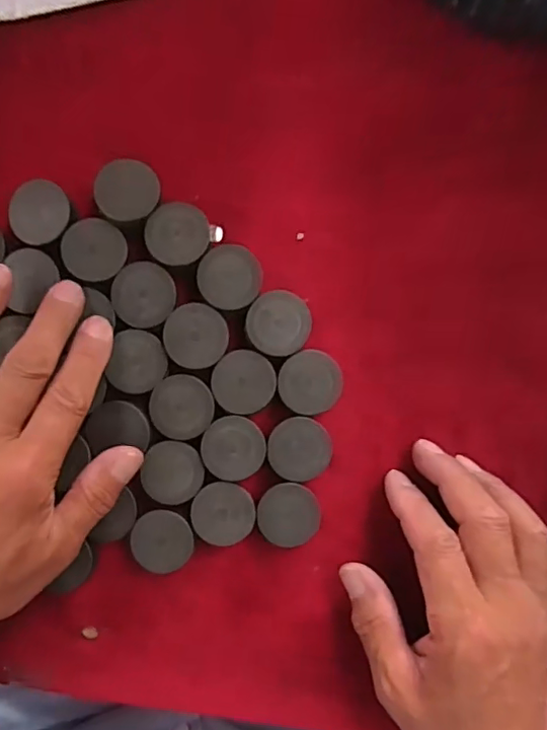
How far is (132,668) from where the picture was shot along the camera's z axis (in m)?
0.285

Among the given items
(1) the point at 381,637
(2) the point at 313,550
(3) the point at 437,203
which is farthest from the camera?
(3) the point at 437,203

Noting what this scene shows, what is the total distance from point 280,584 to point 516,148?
10.18 inches

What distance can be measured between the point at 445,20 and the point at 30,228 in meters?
0.231

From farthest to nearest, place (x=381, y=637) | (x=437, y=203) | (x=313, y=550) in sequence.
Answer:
(x=437, y=203), (x=313, y=550), (x=381, y=637)

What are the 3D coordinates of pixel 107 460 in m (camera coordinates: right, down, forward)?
(-0.080, 0.047, 0.267)

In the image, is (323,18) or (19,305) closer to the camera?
(19,305)

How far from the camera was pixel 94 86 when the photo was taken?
329mm

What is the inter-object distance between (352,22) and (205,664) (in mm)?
340

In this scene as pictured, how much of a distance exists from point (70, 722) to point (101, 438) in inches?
9.79

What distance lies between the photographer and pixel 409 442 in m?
0.303

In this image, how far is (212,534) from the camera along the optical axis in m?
0.281

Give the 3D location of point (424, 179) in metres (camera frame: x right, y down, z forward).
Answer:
(0.077, -0.091, 0.328)

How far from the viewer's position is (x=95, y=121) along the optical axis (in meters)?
0.325

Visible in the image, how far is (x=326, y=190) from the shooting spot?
32.6 cm

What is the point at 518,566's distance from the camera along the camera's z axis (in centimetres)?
26.1

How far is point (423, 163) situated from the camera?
328mm

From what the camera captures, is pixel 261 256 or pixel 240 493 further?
pixel 261 256

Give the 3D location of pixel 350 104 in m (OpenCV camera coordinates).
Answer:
(0.038, -0.128, 0.331)

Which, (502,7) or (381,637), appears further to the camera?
(502,7)

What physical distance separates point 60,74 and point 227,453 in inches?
8.53

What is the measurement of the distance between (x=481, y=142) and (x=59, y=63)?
22.3cm

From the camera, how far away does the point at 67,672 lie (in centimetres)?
28.4
